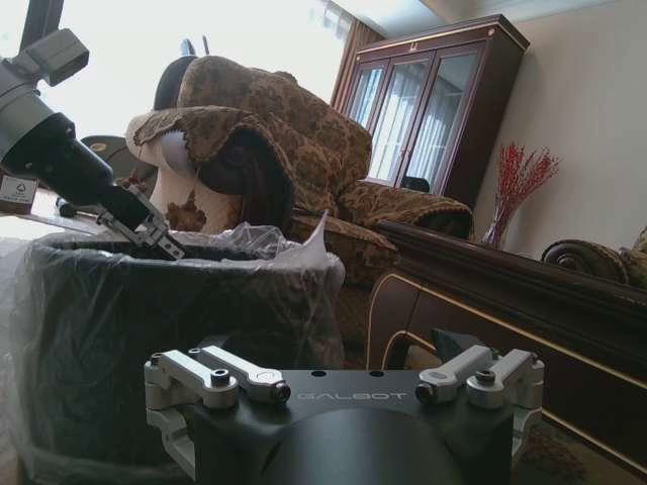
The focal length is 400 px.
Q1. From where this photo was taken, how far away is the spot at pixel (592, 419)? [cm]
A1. around 50.3 cm

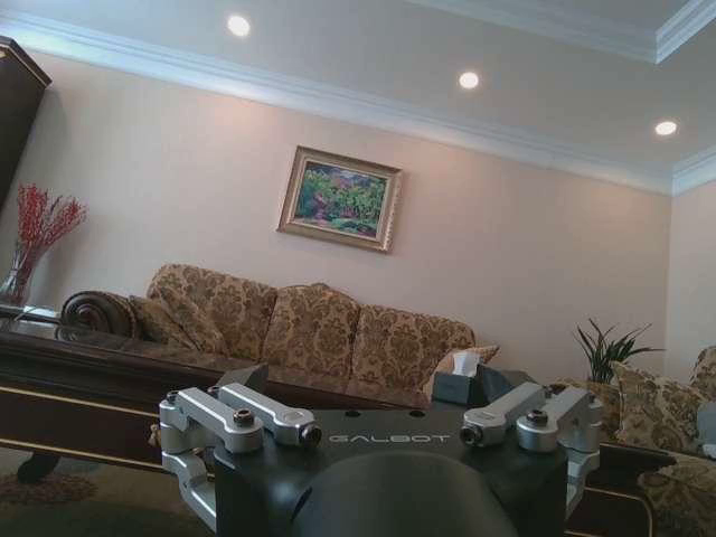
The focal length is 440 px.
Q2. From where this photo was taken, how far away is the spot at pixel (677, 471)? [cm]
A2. around 131.2 cm

